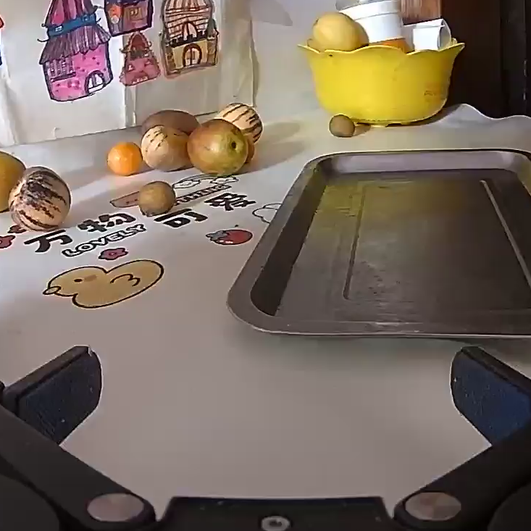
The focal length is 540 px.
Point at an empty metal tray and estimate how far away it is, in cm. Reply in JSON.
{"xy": [429, 244], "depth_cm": 32.7}
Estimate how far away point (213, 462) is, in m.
0.173
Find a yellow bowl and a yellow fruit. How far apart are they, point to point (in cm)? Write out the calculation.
Yellow bowl: pixel (379, 85), depth ~ 59.9 cm
Yellow fruit: pixel (340, 32), depth ~ 58.3 cm
Difference in the image plane ~ 7.3 cm
Depth difference = 59.9 - 58.3 = 1.6 cm
Total distance = sqrt(difference in the image plane**2 + depth difference**2) = sqrt(7.3**2 + 1.6**2) = 7.5 cm
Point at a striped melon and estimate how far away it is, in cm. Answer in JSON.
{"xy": [40, 198], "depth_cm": 35.9}
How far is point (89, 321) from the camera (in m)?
0.264
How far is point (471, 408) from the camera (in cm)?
11.4
